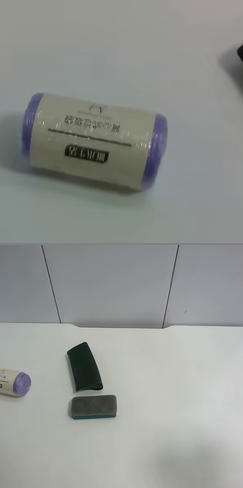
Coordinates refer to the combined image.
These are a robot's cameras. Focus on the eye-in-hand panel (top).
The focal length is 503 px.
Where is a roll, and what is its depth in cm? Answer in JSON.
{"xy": [93, 141], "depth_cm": 40.0}
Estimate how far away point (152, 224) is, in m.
0.422
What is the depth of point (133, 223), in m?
0.422
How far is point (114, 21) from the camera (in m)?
0.557
